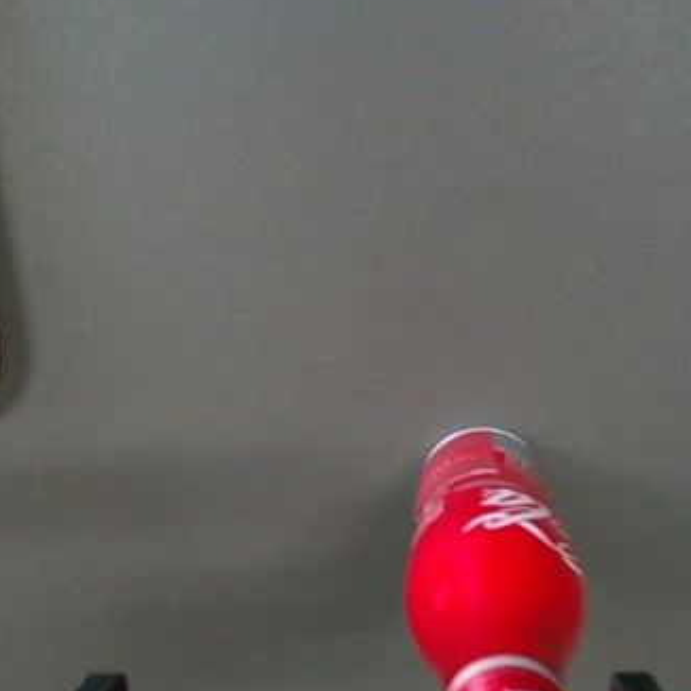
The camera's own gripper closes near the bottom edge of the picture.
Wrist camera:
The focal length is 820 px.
Query: what in-plane offset gets the end effector aligned with the upright coke bottle near <494, 615> in the wrist cam view
Use centimetres. Tell me briefly.
Result: Approximately 2.8 centimeters right and 0.3 centimeters up.
Query: By how much should the gripper move forward to bring its tips level with the upright coke bottle near <494, 615>, in centimetres? Tell me briefly.
Result: The upright coke bottle near <494, 615>: 2.9 centimeters.
